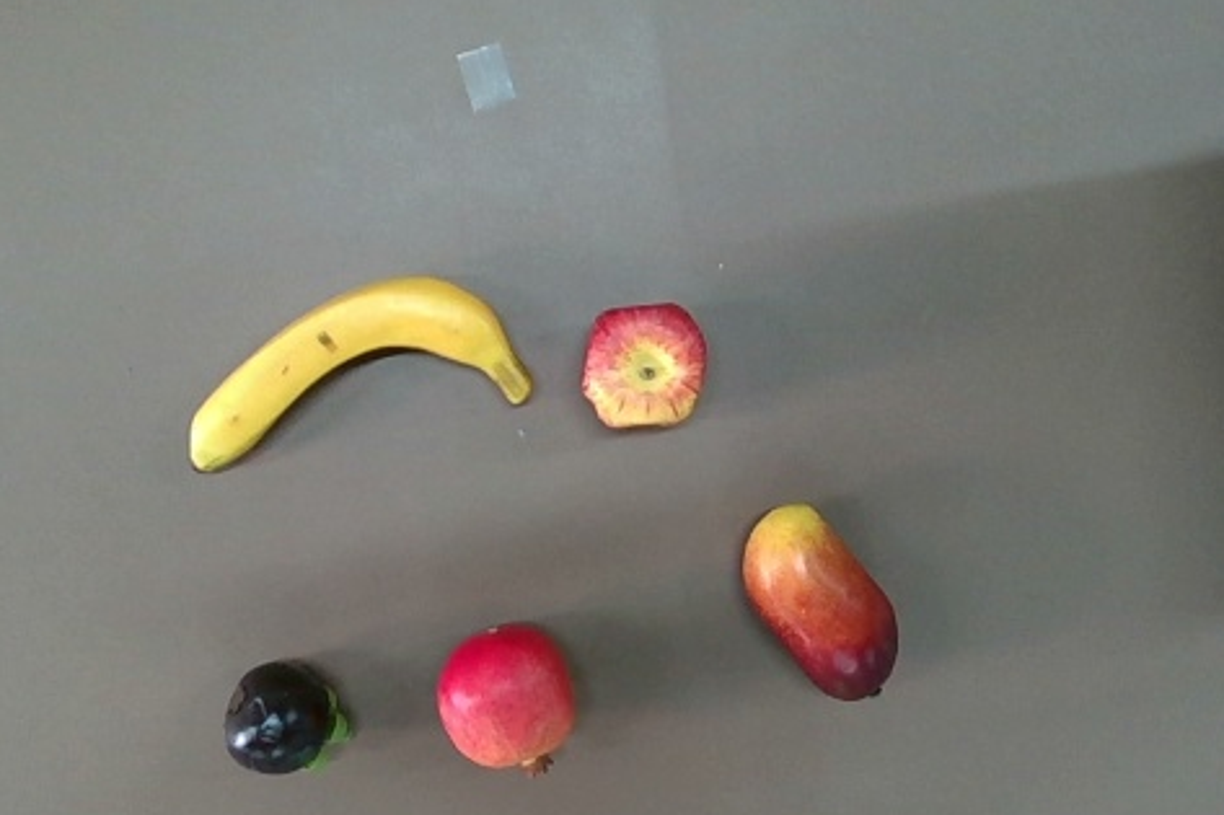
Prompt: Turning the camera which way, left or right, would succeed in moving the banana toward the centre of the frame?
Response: left

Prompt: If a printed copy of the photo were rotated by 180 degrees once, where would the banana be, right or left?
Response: right

